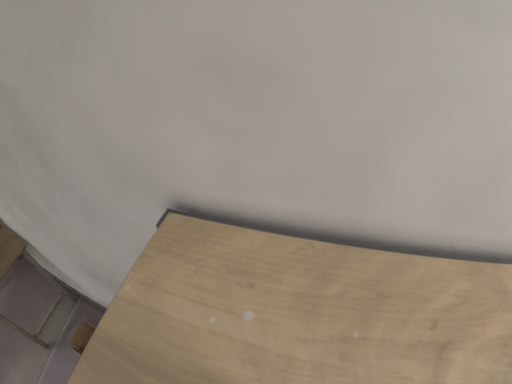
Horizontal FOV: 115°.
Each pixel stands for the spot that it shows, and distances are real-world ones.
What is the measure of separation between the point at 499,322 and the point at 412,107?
299 mm

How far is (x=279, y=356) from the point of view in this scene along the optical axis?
0.218m

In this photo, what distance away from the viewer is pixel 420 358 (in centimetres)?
19.1

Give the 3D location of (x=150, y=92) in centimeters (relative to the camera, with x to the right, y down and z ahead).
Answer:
(-12.5, -11.7, 26.8)

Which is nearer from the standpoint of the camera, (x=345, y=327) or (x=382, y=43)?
(x=382, y=43)

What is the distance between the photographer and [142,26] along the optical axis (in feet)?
0.700

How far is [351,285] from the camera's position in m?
0.272

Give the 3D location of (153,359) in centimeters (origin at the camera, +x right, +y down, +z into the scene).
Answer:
(-10.8, 17.6, 21.4)

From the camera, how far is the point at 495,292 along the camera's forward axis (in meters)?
0.222

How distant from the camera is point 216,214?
0.380 m

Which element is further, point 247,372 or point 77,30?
point 77,30

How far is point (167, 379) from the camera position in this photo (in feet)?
0.650

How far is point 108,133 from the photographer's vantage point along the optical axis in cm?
33.3

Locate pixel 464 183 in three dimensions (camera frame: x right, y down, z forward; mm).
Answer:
(238, -10, 224)

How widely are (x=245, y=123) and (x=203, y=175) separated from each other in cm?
10.4

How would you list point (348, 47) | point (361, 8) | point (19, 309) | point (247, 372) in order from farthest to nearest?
1. point (19, 309)
2. point (247, 372)
3. point (348, 47)
4. point (361, 8)

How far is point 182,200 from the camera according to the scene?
0.383 m

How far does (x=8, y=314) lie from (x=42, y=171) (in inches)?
99.18

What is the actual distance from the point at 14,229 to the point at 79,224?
1.498m

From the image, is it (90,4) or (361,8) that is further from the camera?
(90,4)

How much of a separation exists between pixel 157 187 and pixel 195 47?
231 mm

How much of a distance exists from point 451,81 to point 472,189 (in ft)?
0.447

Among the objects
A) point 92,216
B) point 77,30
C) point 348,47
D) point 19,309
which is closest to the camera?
point 348,47
